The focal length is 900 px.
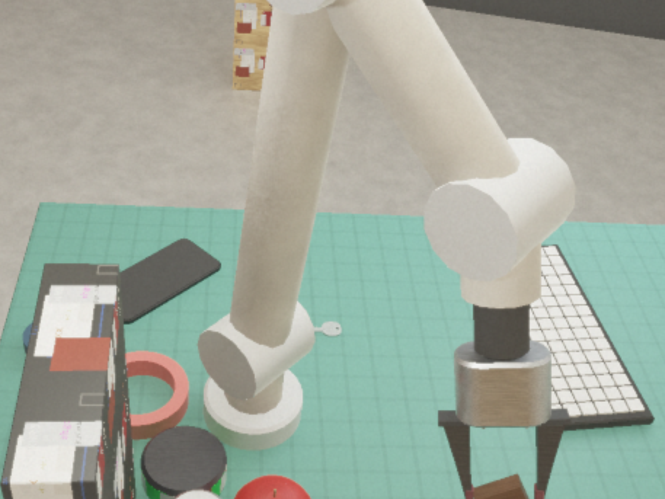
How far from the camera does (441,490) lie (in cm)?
92.9

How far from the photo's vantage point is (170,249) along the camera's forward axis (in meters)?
1.160

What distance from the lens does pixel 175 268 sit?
1.133 metres

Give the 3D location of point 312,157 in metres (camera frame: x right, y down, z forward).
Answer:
(-0.016, -0.072, 0.714)

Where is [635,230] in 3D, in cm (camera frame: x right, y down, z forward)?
(43.0, -2.7, 130.4)

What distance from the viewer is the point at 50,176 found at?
2.672 m

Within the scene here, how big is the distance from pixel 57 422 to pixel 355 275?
637 millimetres

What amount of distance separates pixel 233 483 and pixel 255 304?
0.205 m

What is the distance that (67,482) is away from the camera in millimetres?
539

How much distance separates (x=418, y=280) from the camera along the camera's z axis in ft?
3.857

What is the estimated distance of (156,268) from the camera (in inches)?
44.48

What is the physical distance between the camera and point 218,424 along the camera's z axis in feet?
3.044

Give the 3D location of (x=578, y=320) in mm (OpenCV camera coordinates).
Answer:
(302, 88, 1122)

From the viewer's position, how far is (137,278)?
1112 millimetres
